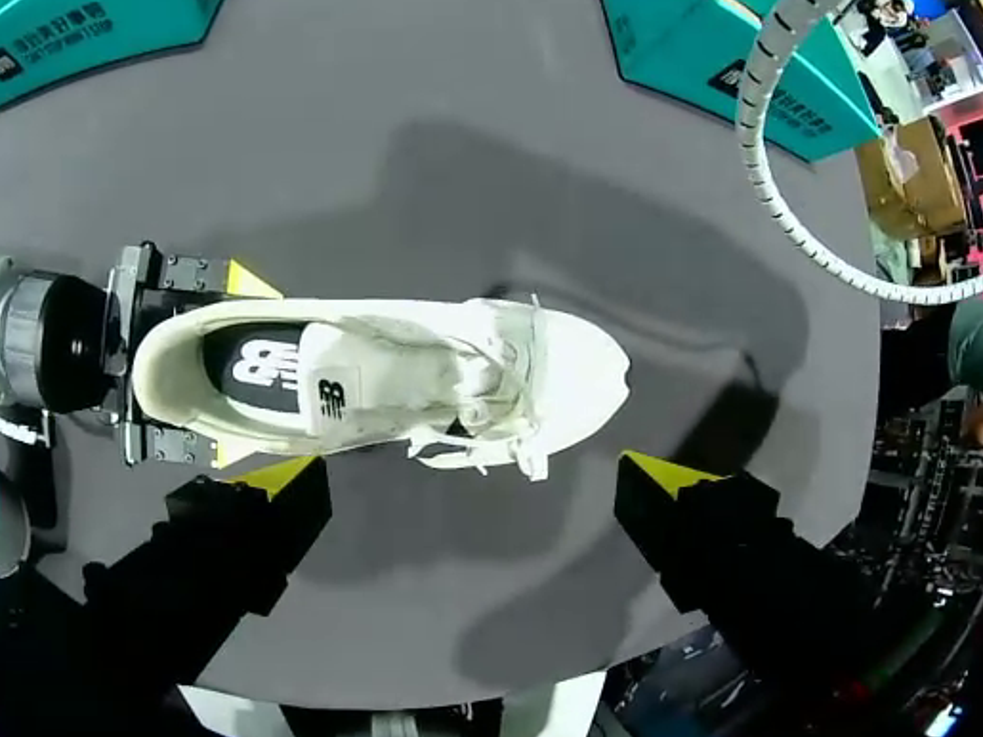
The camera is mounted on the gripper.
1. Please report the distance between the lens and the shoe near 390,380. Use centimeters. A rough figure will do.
19 cm
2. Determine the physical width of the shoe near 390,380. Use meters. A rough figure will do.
0.07 m
